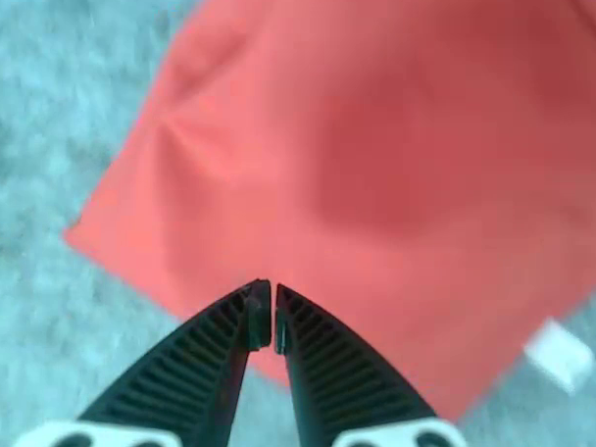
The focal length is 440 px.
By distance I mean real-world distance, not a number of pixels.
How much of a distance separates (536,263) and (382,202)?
0.065 meters

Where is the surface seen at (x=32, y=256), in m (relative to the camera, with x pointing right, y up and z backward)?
(-0.102, -0.013, -0.172)

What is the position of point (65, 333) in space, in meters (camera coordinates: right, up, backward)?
(-0.097, -0.046, -0.186)

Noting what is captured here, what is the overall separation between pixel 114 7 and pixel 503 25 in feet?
0.397

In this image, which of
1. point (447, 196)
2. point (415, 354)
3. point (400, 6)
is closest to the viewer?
point (400, 6)

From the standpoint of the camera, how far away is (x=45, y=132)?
15.4 cm

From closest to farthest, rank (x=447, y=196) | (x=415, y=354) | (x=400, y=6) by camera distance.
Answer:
1. (x=400, y=6)
2. (x=447, y=196)
3. (x=415, y=354)

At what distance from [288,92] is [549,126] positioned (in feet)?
0.290

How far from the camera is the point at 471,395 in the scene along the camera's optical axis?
0.193 m

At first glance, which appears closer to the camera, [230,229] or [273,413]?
[230,229]

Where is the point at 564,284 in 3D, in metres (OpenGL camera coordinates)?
(0.104, -0.024, -0.171)

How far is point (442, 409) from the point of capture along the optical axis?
196 millimetres

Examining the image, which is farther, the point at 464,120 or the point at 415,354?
the point at 415,354

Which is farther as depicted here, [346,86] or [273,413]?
[273,413]

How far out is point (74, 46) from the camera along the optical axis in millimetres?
143

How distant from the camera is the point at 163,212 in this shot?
16.5cm

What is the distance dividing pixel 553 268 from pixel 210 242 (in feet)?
0.431

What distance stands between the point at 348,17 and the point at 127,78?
0.074 metres

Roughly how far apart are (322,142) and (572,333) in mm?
130

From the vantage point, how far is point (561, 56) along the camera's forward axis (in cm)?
13.9

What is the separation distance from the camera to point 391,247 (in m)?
0.167

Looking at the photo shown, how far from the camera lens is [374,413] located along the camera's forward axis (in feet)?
0.271

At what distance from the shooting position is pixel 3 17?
0.459ft
